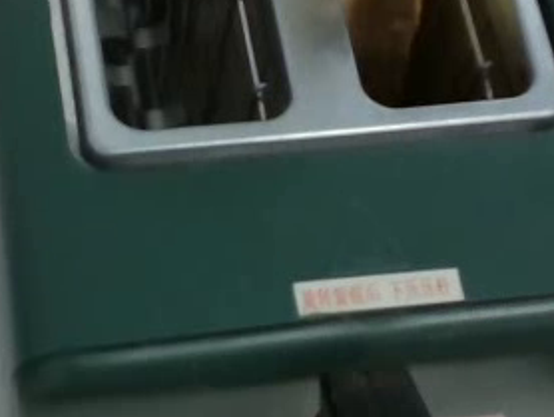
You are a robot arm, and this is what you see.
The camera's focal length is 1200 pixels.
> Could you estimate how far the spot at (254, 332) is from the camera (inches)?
8.1
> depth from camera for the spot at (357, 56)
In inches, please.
9.7
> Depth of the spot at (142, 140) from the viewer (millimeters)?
217
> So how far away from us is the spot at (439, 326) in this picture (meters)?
0.214
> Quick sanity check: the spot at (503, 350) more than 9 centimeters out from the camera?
yes
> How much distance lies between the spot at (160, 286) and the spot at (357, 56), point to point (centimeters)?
6.9
